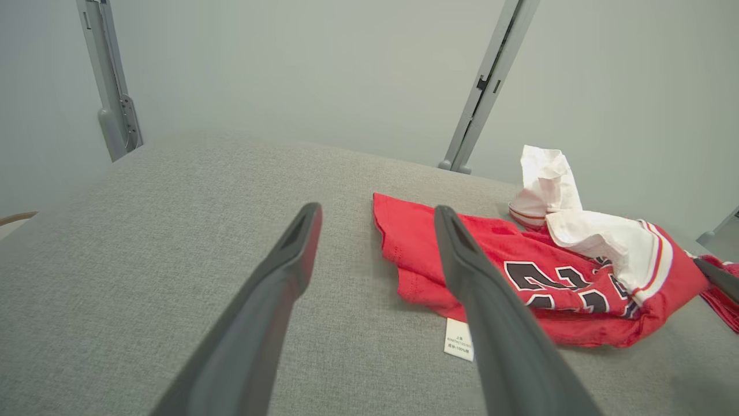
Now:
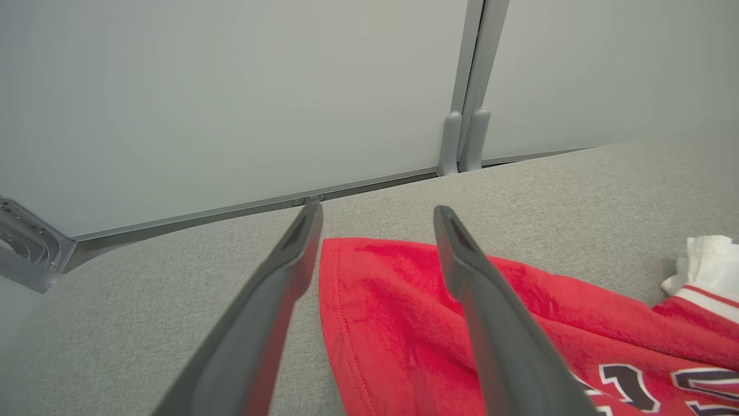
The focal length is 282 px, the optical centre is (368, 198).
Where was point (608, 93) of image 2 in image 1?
hidden
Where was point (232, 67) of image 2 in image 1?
[317, 74]
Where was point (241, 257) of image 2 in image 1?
[304, 143]
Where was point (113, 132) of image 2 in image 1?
[224, 87]
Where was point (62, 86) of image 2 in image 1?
[212, 49]
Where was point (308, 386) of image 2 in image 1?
[328, 181]
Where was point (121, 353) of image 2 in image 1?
[236, 151]
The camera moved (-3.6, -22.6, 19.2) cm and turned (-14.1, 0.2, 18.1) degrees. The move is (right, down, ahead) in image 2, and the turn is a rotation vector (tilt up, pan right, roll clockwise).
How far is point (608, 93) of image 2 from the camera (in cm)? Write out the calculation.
Match in image 1: hidden, so can't triangulate
Estimated depth ≈ 62.8 cm
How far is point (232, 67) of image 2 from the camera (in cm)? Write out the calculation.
Match in image 1: (317, 74)
Lens distortion: small
Without the rotation = (317, 74) rotated by (14.1, -0.2, -18.1) degrees = (255, 8)
Shift in y = 8 − 67 = -59 px
Pixels from centre = 8 − 198 = -190 px
Depth = (focal length × move down − pixels from centre × move ahead) ÷ shift = (282 × (-22.6) − (-190) × 19.2) ÷ (-59) = (-6373.2 − (-3648)) ÷ (-59) = -2725.2 ÷ (-59) = 46.2 cm
